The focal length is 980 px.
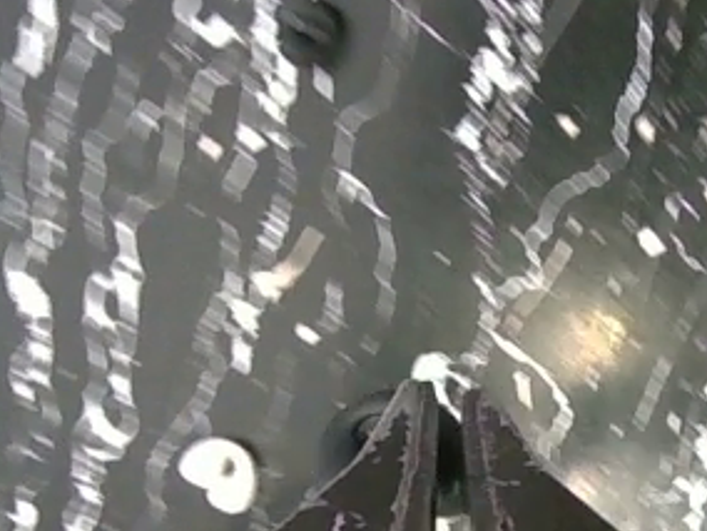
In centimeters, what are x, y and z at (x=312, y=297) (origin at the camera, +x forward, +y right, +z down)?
(37.5, -1.5, 1.2)

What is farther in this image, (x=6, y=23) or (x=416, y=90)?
(x=6, y=23)

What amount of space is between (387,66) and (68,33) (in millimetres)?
175

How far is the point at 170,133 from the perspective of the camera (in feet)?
1.38

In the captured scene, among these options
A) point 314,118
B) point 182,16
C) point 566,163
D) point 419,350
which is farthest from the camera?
point 182,16

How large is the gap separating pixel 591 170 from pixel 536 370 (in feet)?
0.23

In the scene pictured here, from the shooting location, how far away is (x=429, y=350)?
0.34 m

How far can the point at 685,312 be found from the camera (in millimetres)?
295

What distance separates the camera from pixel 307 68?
38.3cm

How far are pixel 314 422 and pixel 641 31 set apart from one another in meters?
0.18

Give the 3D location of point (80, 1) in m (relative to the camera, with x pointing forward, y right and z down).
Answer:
(0.457, -0.122, -0.119)

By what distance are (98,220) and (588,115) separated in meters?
0.23

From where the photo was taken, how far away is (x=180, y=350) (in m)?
0.41

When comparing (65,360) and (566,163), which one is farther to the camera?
(65,360)

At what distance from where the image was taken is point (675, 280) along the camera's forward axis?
297mm

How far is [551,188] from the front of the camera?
1.060 ft

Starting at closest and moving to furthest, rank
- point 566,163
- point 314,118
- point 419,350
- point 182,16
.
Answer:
1. point 566,163
2. point 419,350
3. point 314,118
4. point 182,16

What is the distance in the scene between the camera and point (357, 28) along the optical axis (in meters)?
0.37

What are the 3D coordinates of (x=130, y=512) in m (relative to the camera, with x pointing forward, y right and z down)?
(0.420, -0.092, 0.104)

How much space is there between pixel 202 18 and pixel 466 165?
14.3cm

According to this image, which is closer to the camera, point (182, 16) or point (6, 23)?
point (182, 16)

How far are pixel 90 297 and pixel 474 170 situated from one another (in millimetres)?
192

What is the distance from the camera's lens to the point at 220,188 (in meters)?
0.40
